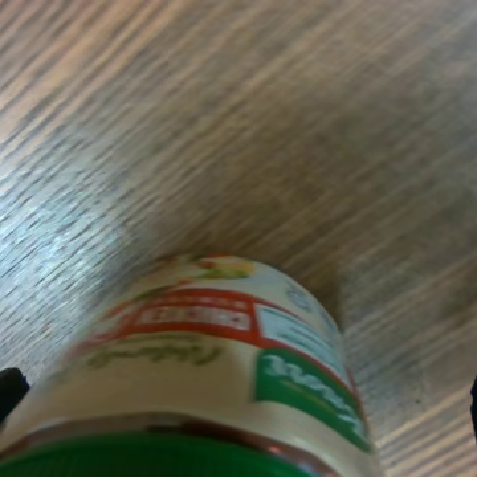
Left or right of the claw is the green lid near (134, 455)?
left
